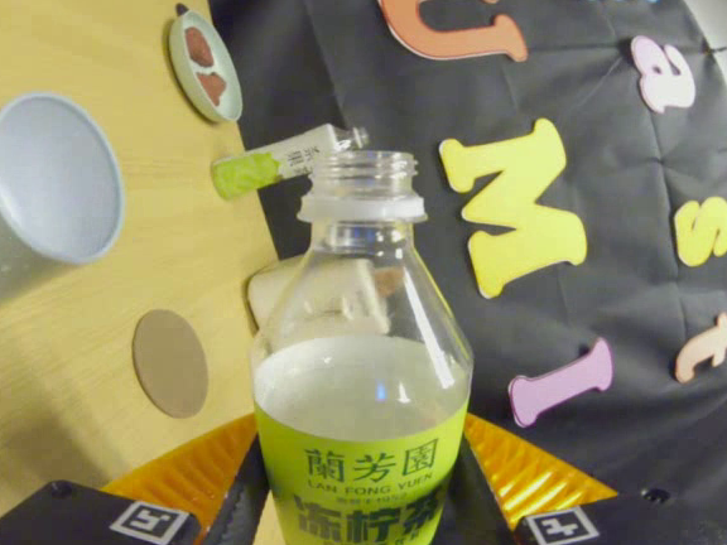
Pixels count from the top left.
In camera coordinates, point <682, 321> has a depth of 34.2 in.
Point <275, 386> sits 3.8 in from the camera.
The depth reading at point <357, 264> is 4.0 in.
